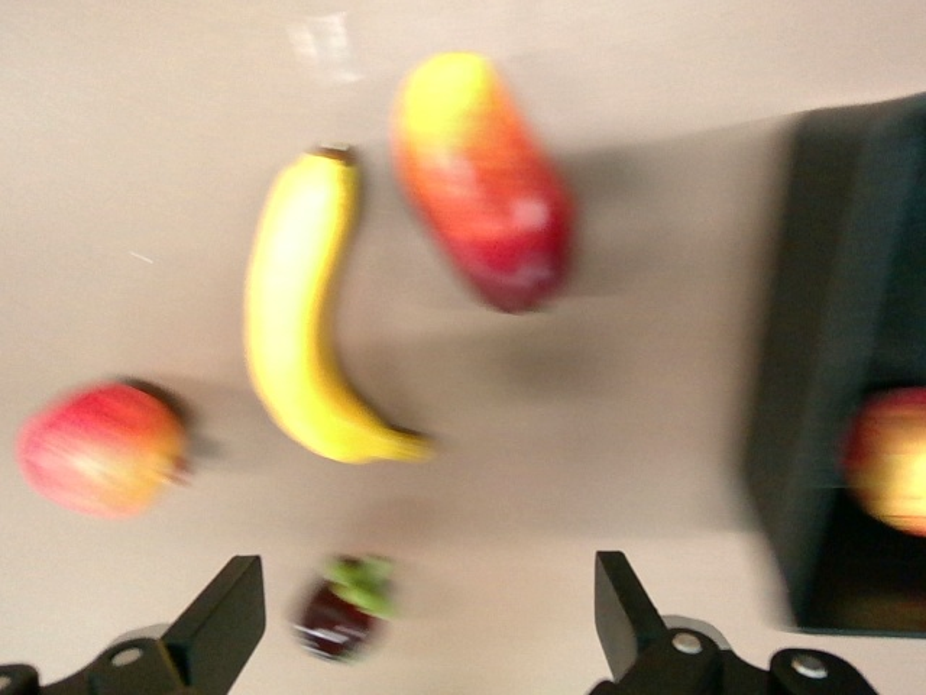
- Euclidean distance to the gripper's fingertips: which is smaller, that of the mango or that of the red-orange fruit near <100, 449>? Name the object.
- The mango.
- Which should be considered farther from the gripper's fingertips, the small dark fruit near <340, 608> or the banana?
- The small dark fruit.
